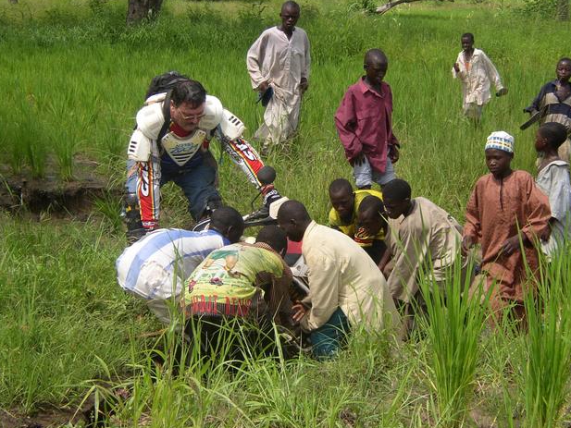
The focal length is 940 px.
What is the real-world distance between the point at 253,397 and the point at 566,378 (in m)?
1.34

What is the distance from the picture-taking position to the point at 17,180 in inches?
302

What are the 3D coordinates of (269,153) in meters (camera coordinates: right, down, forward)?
(-0.14, -0.52, 8.08)

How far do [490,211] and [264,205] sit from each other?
1.34 m

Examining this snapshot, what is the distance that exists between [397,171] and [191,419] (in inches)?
179

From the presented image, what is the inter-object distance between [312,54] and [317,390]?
953cm

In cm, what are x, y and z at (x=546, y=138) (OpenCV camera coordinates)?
(153, -45, 549)

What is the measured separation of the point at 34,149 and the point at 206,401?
15.5ft

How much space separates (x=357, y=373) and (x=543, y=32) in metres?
14.9

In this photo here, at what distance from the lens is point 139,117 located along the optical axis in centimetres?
536

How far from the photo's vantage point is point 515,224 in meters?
5.13

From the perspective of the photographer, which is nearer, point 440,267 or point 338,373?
point 338,373

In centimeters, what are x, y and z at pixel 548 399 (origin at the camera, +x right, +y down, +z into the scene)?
(91, 65, 326)

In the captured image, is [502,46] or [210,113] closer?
[210,113]

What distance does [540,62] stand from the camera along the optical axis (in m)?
14.1

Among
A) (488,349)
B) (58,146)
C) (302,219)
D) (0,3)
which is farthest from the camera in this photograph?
(0,3)

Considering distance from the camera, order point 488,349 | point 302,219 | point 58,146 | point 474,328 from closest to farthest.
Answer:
point 474,328
point 488,349
point 302,219
point 58,146

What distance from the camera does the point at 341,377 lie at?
3.93m

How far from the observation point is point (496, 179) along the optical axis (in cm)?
518

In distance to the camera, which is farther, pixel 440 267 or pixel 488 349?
pixel 440 267

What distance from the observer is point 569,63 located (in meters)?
7.75

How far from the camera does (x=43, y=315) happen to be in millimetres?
5120

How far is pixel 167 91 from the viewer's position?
5.49m
